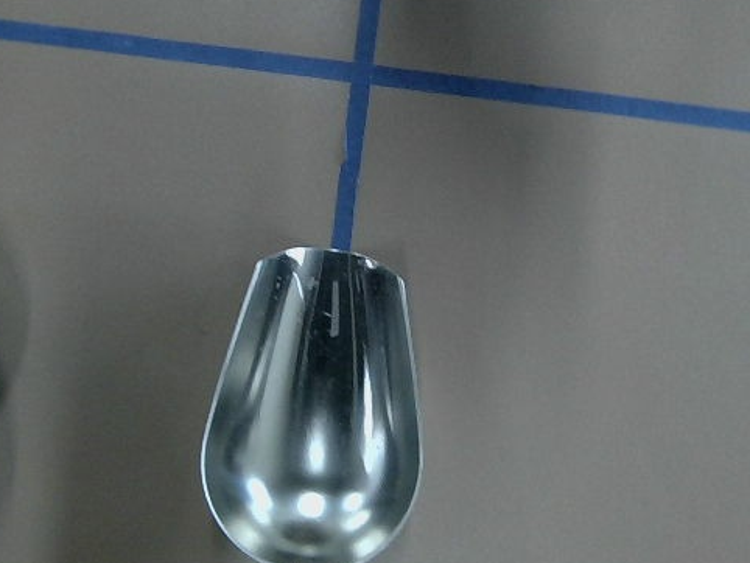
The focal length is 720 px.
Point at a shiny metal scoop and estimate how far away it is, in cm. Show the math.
Pixel: (311, 444)
Edge pixels: (204, 446), (416, 488)
Span in pixels = sqrt((416 - 204)**2 + (488 - 446)**2) = 216 px
True span ~ 9.9 cm
Depth = focal length * true span / span in pixels = 720 * 9.9 / 216 = 33.0 cm
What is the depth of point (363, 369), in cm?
33.6
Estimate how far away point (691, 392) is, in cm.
36.2
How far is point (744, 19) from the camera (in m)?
0.365
